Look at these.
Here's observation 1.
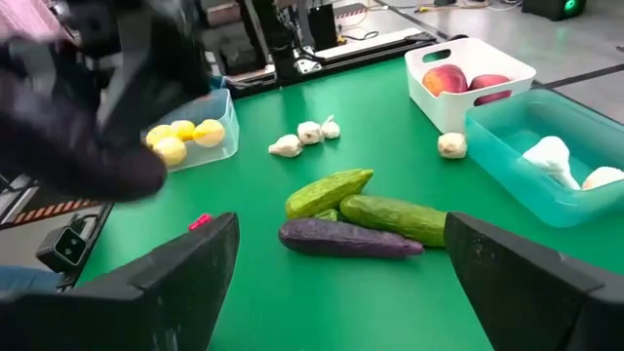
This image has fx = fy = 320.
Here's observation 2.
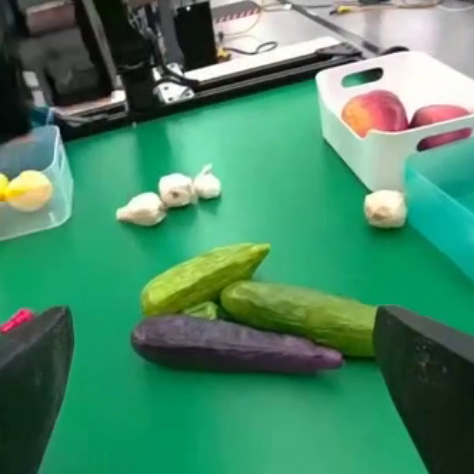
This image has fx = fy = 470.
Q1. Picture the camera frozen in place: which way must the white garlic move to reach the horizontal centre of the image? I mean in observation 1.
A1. left

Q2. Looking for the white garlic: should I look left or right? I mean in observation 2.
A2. right

